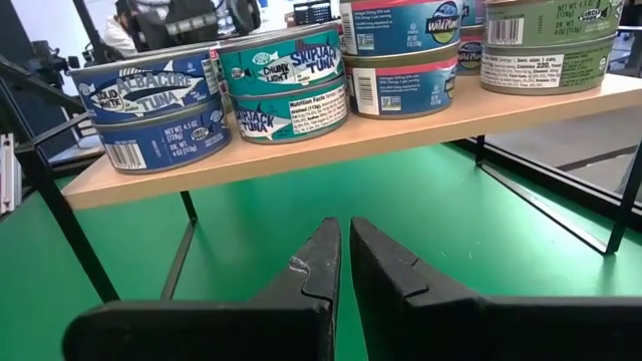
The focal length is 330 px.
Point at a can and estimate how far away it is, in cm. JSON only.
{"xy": [402, 84], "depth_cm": 22.6}
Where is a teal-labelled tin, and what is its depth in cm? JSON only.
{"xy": [288, 116], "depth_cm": 21.6}
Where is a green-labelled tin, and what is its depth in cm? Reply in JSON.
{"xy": [529, 23], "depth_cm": 22.3}
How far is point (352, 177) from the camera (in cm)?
47.3
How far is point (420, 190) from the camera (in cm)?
41.8
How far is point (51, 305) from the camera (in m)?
0.320
